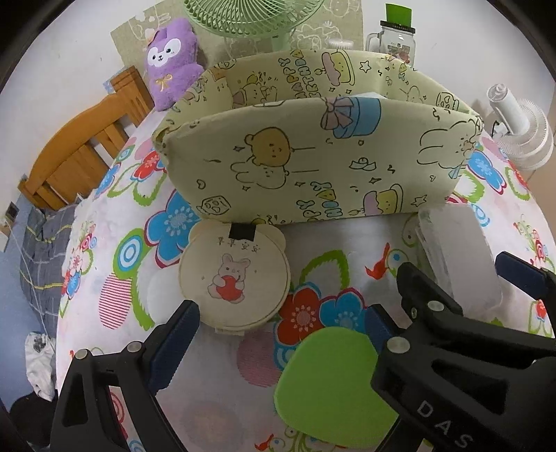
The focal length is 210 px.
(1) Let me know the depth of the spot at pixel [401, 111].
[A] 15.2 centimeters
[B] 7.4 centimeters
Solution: B
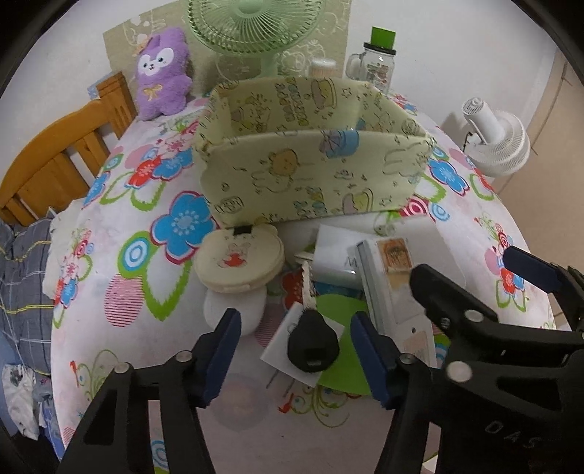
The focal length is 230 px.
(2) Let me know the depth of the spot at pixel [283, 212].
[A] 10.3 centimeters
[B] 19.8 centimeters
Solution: B
